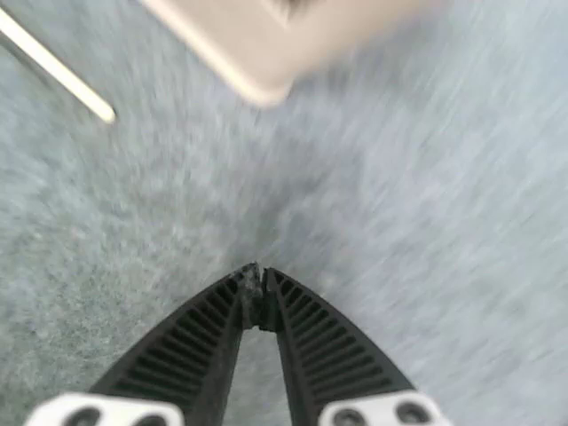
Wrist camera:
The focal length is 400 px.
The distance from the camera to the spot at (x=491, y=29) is thirty centimetres.
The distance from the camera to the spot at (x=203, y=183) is eighteen centimetres.
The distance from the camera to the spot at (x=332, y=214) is twenty-two centimetres.
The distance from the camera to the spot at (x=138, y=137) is sixteen centimetres.
